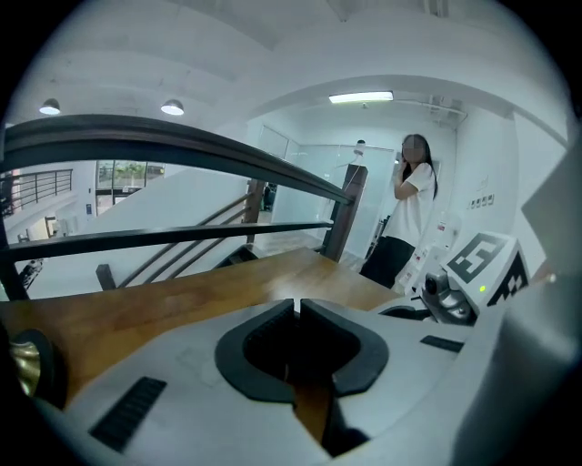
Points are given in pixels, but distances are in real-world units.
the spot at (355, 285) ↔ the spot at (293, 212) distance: 3.6 m.
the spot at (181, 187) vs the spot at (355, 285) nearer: The spot at (355, 285).
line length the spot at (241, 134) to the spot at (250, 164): 3.0 m.
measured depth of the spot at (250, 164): 0.3 m.
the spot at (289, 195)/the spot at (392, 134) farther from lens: The spot at (289, 195).
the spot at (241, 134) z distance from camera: 2.4 m.
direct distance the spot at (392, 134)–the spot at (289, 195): 2.9 m.
